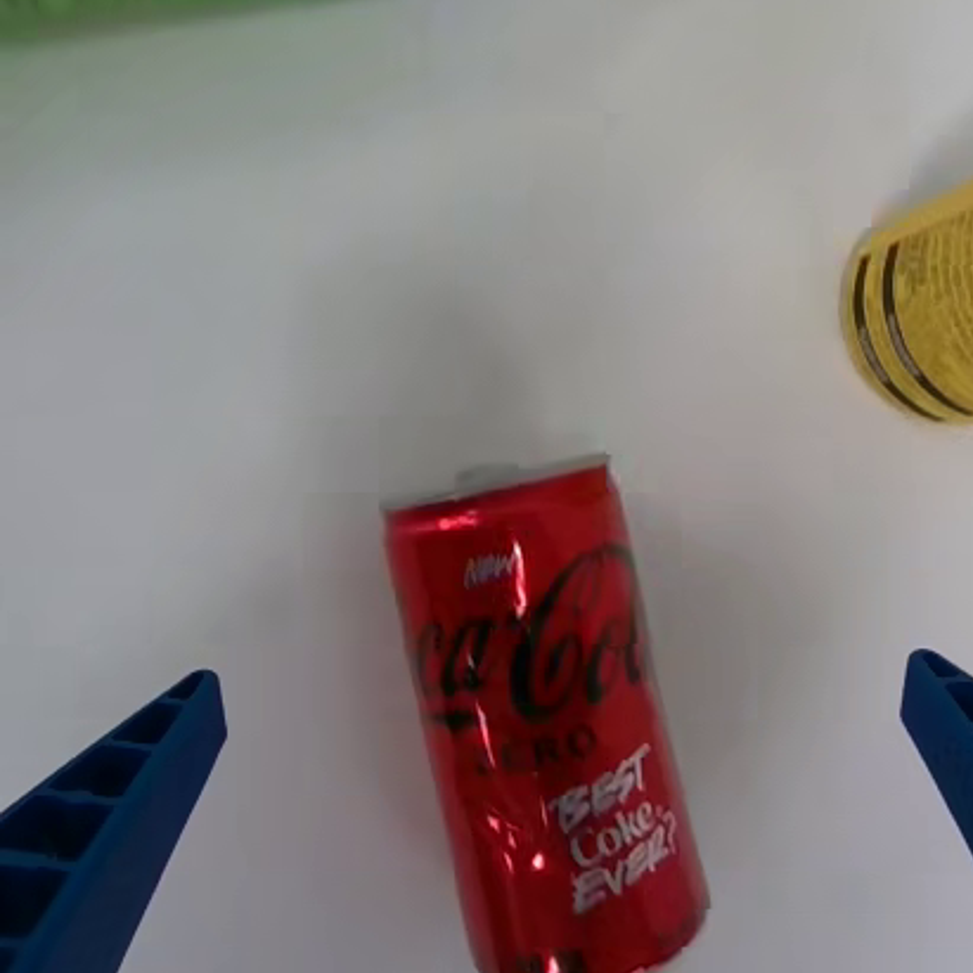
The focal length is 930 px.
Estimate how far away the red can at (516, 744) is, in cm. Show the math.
True span ≈ 4.8 cm
Edges: (431, 763), (662, 712)
Apparent span = √((662 - 431)² + (763 - 712)²) = 237 px
Distance from the camera = focal length × true span / apparent span = 930 × 4.8 / 237 = 18.8 cm
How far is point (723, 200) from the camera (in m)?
0.26
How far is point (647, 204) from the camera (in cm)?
25.3
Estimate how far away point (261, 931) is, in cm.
20.5
